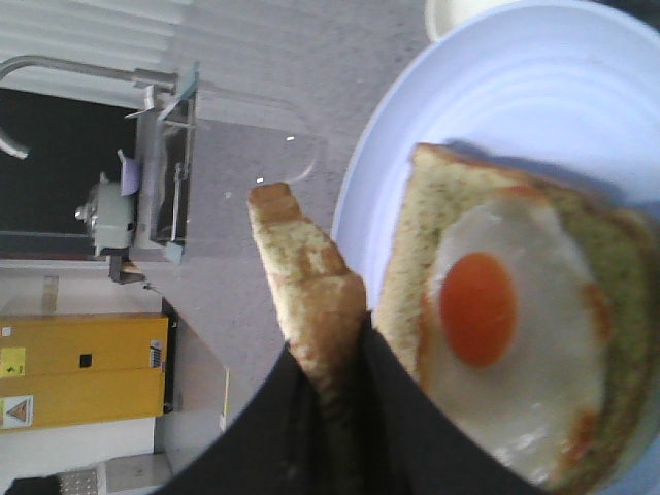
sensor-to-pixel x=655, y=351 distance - 146 mm
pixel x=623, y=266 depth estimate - 148 mm
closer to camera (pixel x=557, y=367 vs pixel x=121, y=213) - pixel x=557, y=367
